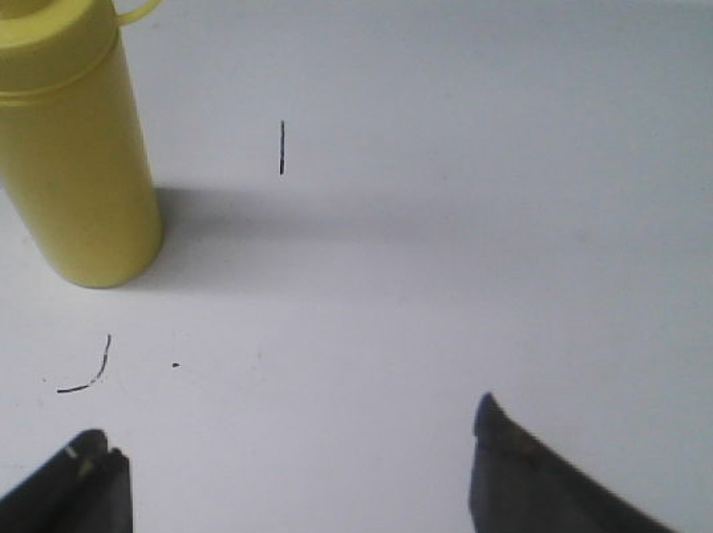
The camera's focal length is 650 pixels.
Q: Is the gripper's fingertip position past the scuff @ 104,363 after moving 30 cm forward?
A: Yes
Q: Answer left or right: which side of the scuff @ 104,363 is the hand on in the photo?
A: Right
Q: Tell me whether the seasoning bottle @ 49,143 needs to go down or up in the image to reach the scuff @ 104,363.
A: Down
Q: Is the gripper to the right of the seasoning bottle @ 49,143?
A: Yes
